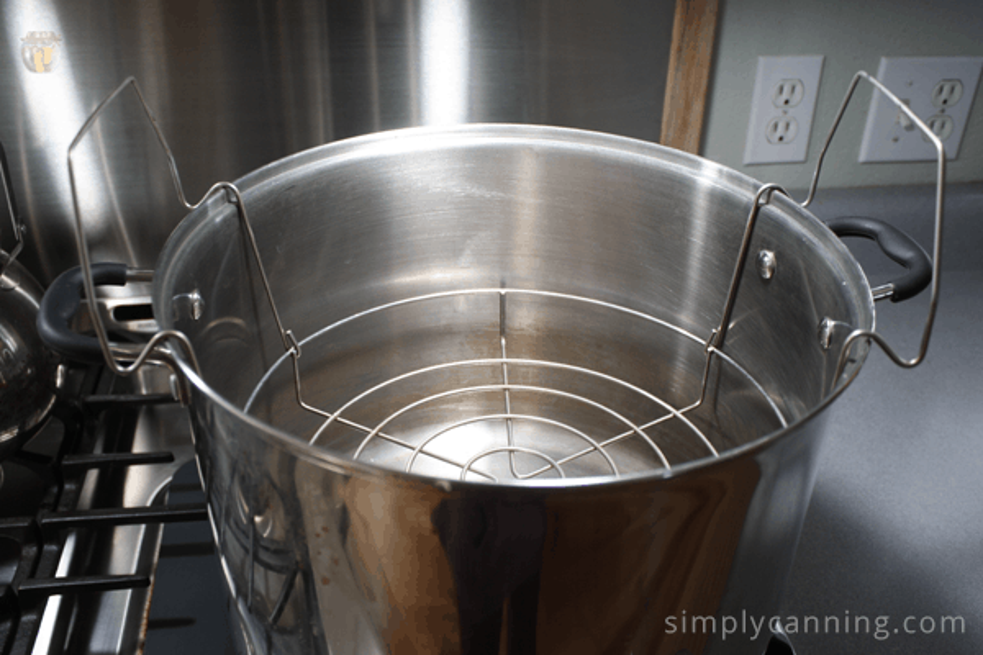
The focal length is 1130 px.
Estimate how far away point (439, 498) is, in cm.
33.9
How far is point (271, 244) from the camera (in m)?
0.477
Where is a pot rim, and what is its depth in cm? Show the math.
Position in the image: (502, 133)
Edges: (158, 285), (870, 295)
Span in pixels = √((870 − 158)² + (295 − 285)²) = 712 px
Physical span ≈ 29.8 cm
Depth = focal length × physical span / span in pixels = 1130 × 29.8 / 712 = 47.3 cm
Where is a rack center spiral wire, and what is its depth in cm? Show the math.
Position in the image: (507, 397)
Edges: (256, 392), (782, 416)
Span in pixels = √((782 − 256)² + (416 − 392)²) = 527 px
Physical span ≈ 25.0 cm
Depth = focal length × physical span / span in pixels = 1130 × 25.0 / 527 = 53.6 cm
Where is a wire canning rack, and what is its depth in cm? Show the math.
Position in the image: (515, 374)
Edges: (108, 361), (921, 361)
Span in pixels = 921 − 108 = 813 px
Physical span ≈ 39.1 cm
Depth = focal length × physical span / span in pixels = 1130 × 39.1 / 813 = 54.3 cm
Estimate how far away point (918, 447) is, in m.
0.549
